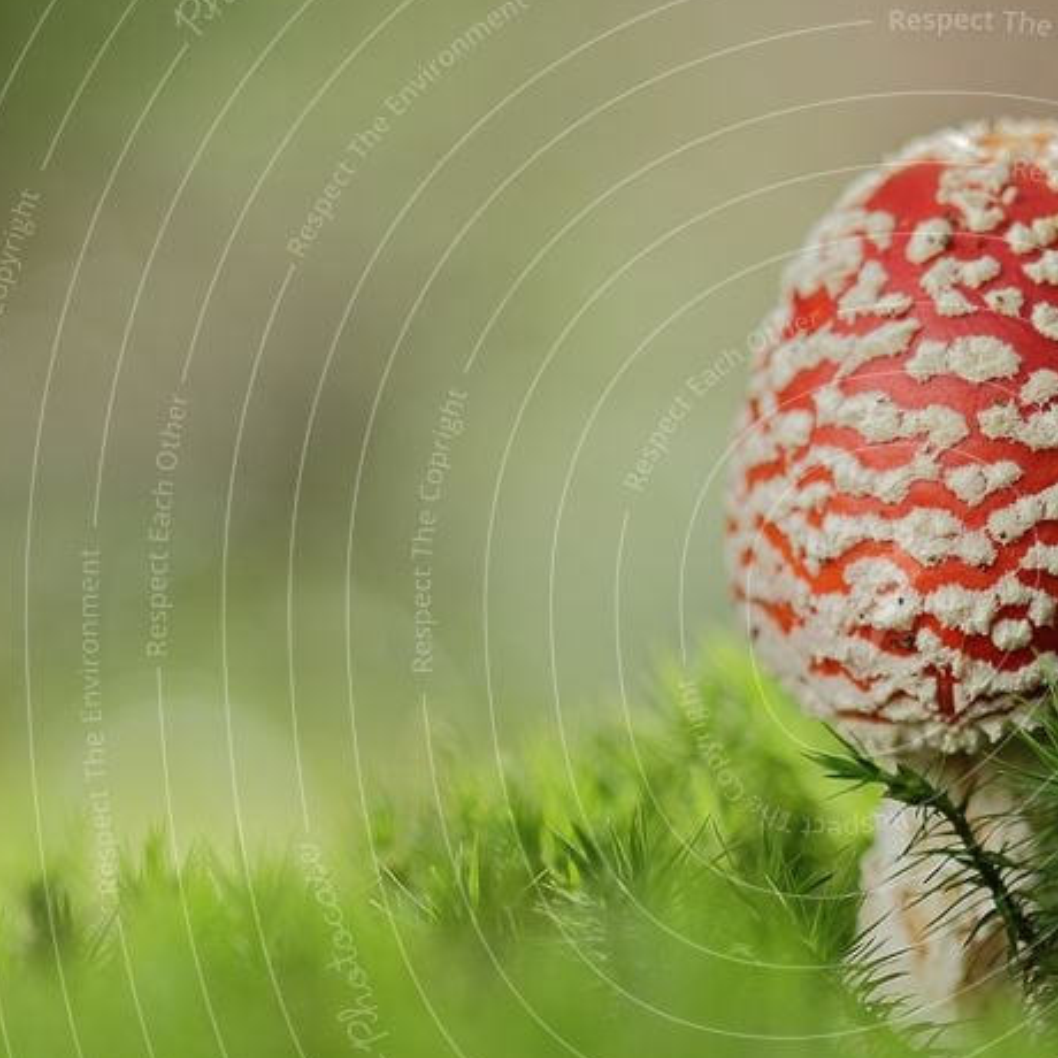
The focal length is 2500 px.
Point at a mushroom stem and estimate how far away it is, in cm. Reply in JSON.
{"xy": [944, 891], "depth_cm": 23.1}
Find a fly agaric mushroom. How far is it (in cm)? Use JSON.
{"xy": [1003, 474], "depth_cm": 21.1}
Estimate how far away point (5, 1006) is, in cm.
20.5
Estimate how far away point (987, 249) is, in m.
0.22
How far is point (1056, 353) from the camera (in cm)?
21.3
